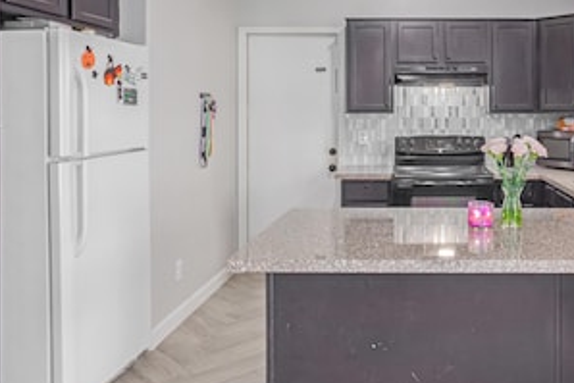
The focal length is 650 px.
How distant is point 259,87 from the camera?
5.55 metres

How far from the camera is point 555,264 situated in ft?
6.46

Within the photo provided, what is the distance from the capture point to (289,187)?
561 cm

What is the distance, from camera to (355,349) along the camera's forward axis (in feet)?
7.84

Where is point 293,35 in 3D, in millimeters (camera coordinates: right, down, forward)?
(63, -1314, 5431)

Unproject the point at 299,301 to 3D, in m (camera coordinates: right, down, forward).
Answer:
(0.06, 0.38, 2.40)

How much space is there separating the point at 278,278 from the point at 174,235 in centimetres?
199

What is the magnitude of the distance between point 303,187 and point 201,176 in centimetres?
110

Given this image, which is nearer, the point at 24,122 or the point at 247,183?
the point at 24,122

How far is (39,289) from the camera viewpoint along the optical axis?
2972mm

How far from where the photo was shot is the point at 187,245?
455 cm

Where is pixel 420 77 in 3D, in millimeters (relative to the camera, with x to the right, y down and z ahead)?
(1051, -892, 4958)

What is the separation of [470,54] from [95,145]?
303 cm

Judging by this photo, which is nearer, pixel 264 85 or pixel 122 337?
pixel 122 337

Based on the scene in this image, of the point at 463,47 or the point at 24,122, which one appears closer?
the point at 24,122

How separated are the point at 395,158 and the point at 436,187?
2.14ft

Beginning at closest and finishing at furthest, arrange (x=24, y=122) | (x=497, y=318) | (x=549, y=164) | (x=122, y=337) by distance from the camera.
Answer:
(x=497, y=318) < (x=24, y=122) < (x=122, y=337) < (x=549, y=164)

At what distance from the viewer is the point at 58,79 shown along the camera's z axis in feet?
9.40

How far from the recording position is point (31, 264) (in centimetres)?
297

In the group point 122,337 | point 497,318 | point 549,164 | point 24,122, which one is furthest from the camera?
point 549,164

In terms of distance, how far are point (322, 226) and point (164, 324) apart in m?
1.84

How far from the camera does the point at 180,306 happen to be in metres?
4.47

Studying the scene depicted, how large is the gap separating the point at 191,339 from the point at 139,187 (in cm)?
108
